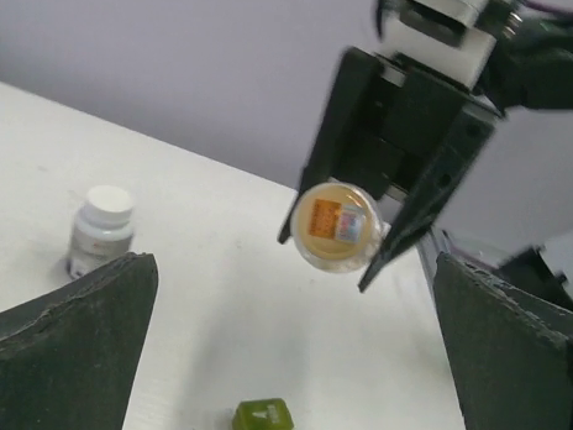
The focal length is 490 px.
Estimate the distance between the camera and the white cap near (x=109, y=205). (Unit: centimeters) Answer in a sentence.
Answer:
The white cap near (x=109, y=205) lies at roughly 39.7 cm from the camera.
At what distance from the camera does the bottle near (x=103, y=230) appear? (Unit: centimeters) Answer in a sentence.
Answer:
The z-distance from the camera to the bottle near (x=103, y=230) is 39.9 cm.
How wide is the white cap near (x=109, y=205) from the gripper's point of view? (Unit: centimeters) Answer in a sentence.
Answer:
To grasp the white cap near (x=109, y=205), the gripper must open about 3.8 cm.
